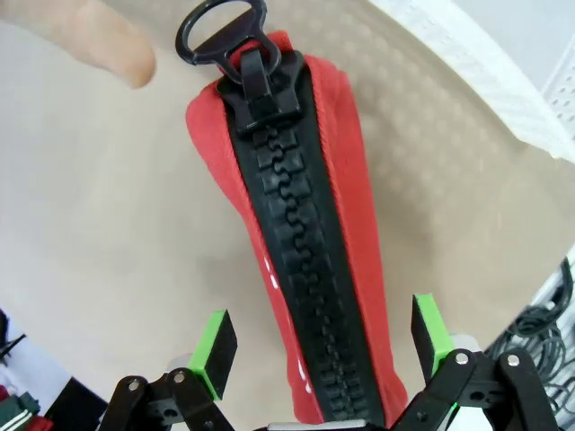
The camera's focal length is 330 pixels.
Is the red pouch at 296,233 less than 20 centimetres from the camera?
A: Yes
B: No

A

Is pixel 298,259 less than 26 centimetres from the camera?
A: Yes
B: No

A

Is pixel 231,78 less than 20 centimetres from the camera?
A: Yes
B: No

A

